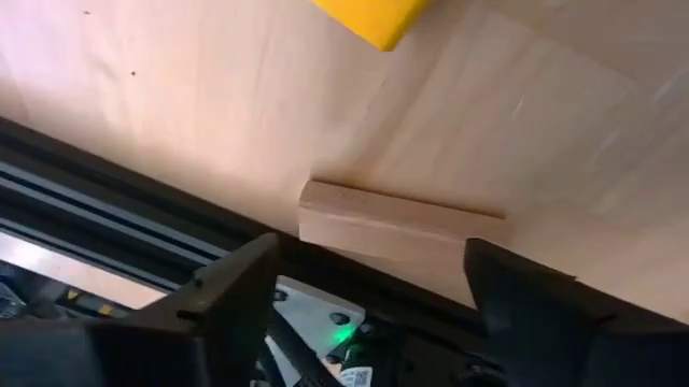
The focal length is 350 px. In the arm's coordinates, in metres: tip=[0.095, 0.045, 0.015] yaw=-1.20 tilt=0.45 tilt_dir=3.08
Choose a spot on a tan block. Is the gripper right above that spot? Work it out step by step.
Tan block: pixel (398, 225)
Going straight down, the gripper lands at: (390, 190)
Error right in the picture ≈ 0.005 m
Error up in the picture ≈ -0.009 m
Picture right, in the arm's axes = (cos(yaw), sin(yaw)) = (cos(-1.20), sin(-1.20)) = (0.362, -0.932)
Picture up, in the arm's axes = (-sin(yaw), cos(yaw)) = (0.932, 0.362)
Move = error right × picture right + error up × picture up = 0.005 × (0.362, -0.932) + (-0.009) × (0.932, 0.362) = (-0.007, -0.008) m
New position = tip + move = (0.095, 0.045) + (-0.007, -0.008) = (0.088, 0.037) m
Length of the move = √((-0.007)² + (-0.008)²) = 0.011 m
Lined up (within 0.02 m)? 0.011 < 0.02, so yes
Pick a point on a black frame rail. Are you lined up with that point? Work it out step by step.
Black frame rail: pixel (97, 184)
Going straight down, the gripper lands at: (390, 190)
Error right in the picture ≈ -0.130 m
Error up in the picture ≈ -0.013 m
Picture right, in the arm's axes = (cos(yaw), sin(yaw)) = (cos(-1.20), sin(-1.20)) = (0.362, -0.932)
Picture up, in the arm's axes = (-sin(yaw), cos(yaw)) = (0.932, 0.362)
Move = error right × picture right + error up × picture up = -0.130 × (0.362, -0.932) + (-0.013) × (0.932, 0.362) = (-0.059, 0.116) m
New position = tip + move = (0.095, 0.045) + (-0.059, 0.116) = (0.036, 0.161) m
Length of the move = √((-0.059)² + 0.116²) = 0.130 m
Lined up (within 0.02 m)? 0.130 ≥ 0.02, so no
